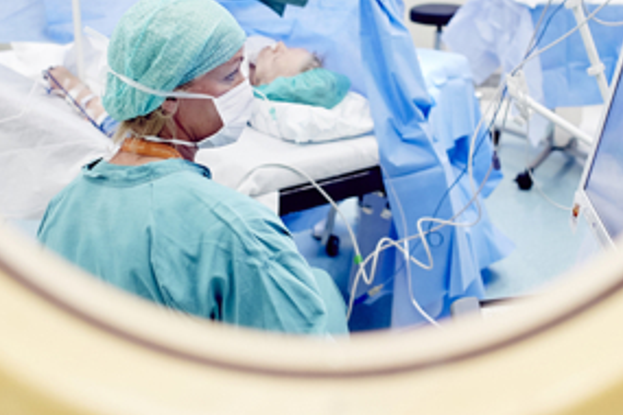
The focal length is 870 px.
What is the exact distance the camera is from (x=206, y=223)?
126 centimetres

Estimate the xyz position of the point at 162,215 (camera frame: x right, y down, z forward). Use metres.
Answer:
(-0.21, 0.01, 1.26)

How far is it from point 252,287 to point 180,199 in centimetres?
17

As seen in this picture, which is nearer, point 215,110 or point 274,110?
point 215,110

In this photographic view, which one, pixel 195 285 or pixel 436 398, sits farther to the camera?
pixel 195 285

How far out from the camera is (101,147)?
2.10 meters

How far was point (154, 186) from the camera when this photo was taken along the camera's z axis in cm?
128

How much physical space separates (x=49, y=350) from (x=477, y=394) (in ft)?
0.93

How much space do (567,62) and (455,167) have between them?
86cm

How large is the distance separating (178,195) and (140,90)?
0.24 meters

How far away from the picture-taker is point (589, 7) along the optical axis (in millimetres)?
2925

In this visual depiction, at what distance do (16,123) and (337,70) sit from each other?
0.87 metres

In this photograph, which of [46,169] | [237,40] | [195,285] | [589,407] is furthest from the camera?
[46,169]

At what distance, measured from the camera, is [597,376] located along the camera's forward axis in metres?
0.57

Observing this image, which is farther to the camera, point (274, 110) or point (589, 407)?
point (274, 110)

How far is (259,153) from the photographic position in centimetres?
212

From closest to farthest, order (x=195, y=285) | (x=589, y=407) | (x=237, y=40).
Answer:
1. (x=589, y=407)
2. (x=195, y=285)
3. (x=237, y=40)

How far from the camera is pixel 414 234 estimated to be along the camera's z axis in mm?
2139

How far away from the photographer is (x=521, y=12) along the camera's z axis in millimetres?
3084

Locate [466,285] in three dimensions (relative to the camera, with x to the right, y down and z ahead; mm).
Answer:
(403, 196, 2285)

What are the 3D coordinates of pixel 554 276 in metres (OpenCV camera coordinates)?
(0.76, 0.21, 2.75)

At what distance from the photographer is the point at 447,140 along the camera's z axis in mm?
2462

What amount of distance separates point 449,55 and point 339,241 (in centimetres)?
72
